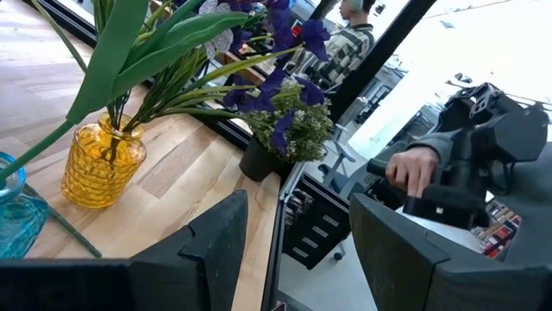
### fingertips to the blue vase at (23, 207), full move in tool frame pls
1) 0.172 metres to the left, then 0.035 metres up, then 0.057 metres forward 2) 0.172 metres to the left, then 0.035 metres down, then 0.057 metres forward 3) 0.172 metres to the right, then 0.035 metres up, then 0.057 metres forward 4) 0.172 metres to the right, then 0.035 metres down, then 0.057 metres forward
2)

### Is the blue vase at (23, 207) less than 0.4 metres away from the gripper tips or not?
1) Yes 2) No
1)

